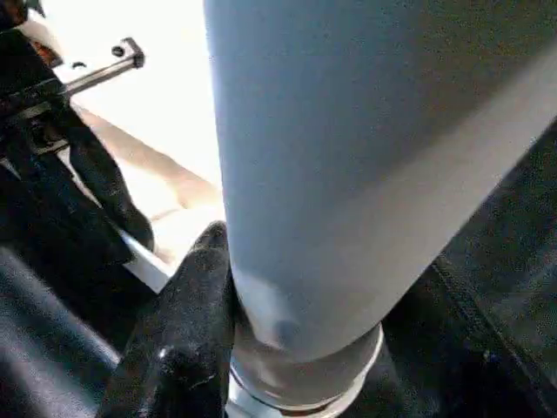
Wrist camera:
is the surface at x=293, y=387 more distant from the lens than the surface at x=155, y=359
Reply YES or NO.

YES

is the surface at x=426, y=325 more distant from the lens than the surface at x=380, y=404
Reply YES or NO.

NO

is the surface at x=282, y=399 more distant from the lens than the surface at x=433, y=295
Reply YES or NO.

YES

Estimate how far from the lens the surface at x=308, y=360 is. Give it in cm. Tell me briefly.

8.8 centimetres from the camera.

